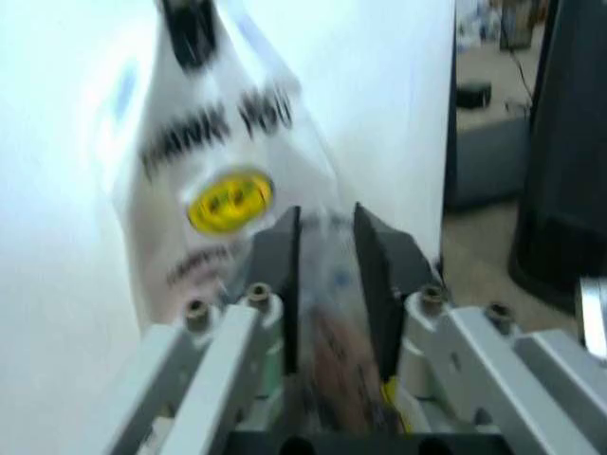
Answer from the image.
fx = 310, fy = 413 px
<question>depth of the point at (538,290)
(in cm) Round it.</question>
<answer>about 74 centimetres</answer>
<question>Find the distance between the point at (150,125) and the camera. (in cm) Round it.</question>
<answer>about 35 centimetres</answer>
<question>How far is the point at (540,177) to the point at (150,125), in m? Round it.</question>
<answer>about 0.79 metres</answer>
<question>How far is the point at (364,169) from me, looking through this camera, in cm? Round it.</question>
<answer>about 58 centimetres</answer>
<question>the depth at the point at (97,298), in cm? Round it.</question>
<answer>about 41 centimetres</answer>
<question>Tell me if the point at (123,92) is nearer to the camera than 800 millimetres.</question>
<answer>yes</answer>
